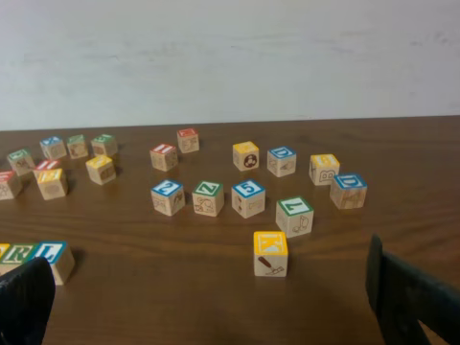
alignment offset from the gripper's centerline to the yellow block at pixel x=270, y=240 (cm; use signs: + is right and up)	6.0, -10.8
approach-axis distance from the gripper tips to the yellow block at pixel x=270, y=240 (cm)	16.6
